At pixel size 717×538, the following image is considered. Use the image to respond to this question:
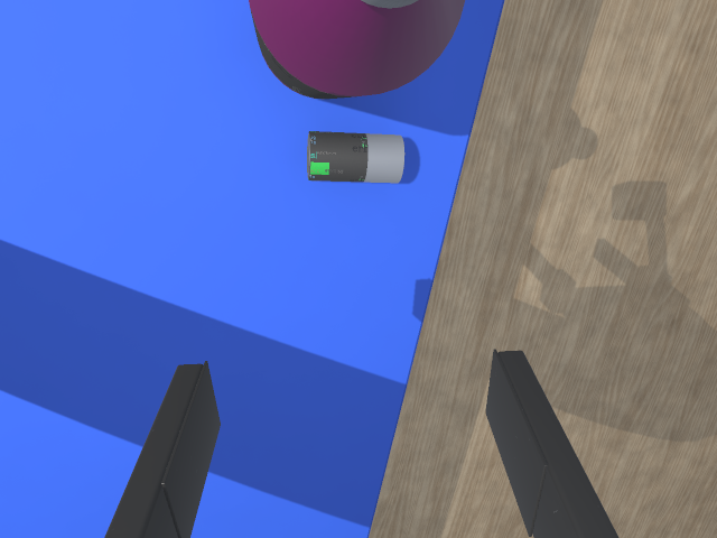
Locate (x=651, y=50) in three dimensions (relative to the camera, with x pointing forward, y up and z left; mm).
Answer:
(1014, 434, -583)

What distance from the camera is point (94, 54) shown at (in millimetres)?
254

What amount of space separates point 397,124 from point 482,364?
0.974 meters

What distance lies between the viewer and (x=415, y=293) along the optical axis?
0.322m

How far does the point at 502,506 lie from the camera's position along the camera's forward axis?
1318 mm

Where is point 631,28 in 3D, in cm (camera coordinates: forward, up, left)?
(99.4, 46.9, -53.2)

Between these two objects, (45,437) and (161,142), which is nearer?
(161,142)

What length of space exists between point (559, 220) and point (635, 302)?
0.298 m

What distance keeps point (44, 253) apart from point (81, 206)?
34 mm

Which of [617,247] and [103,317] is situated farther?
[617,247]

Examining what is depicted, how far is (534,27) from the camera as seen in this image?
96.4cm

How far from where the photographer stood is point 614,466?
1339 mm

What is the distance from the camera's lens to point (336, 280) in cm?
31.1

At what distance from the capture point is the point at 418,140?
0.293 metres

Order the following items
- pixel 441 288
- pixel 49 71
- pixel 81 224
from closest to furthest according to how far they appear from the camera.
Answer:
1. pixel 49 71
2. pixel 81 224
3. pixel 441 288

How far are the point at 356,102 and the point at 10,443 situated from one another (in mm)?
290

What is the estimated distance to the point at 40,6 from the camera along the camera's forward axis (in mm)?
244
